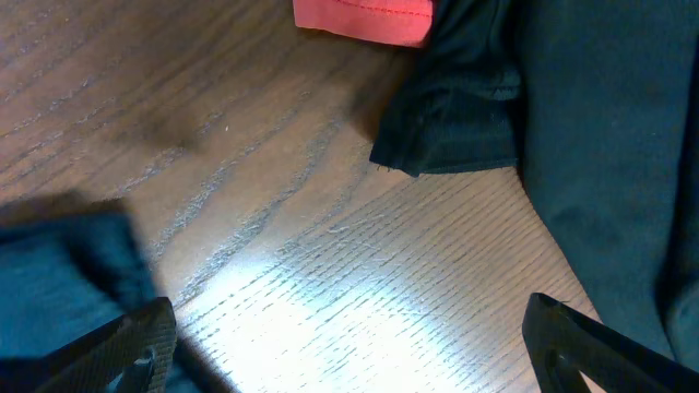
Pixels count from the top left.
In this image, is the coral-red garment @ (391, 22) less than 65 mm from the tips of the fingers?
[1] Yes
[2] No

2

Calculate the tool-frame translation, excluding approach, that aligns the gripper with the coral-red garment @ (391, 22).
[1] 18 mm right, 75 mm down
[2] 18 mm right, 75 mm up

2

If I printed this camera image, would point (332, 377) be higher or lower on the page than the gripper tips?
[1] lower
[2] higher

1

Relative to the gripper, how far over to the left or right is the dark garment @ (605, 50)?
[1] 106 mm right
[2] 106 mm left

1

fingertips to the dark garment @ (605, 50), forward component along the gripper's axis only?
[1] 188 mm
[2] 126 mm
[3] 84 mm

3

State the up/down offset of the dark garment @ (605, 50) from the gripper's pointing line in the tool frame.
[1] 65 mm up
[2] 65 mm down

1

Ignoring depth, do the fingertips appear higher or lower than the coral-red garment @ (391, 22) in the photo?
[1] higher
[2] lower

2

